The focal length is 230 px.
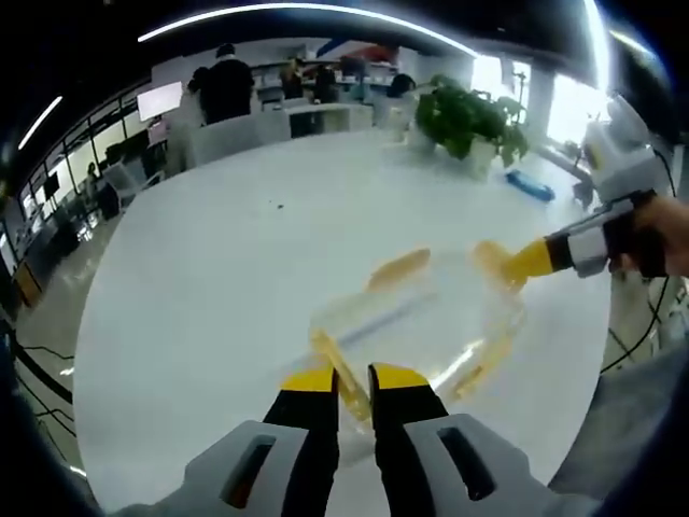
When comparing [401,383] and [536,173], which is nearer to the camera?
[401,383]

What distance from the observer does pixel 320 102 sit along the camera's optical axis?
346.2cm

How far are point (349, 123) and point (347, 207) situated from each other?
2938mm

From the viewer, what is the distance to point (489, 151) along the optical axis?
50.4 cm

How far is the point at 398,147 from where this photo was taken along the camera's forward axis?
0.769 meters

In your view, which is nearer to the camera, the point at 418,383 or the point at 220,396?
the point at 418,383

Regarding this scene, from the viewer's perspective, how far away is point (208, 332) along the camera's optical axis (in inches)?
8.40

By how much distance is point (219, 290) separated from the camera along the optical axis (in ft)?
0.854

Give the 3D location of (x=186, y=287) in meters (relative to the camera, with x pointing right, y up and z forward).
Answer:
(-0.233, -0.039, 0.261)

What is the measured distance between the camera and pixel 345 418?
15.5cm

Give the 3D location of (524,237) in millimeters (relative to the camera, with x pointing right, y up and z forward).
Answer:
(340, 43, 350)

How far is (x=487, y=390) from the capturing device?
164 millimetres

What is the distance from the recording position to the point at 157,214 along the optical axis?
43.6 cm

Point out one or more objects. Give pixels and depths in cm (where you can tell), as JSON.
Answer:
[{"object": "clear plastic food container", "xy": [415, 323]}, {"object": "yellow latch", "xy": [353, 395]}, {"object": "potted plant", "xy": [468, 124], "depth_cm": 47.2}, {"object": "white table", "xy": [215, 280], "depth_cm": 27.3}]

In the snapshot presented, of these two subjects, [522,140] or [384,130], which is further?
[384,130]

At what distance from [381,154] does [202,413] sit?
2.470 feet

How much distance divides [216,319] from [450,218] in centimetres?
40.1

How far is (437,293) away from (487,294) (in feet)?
0.226
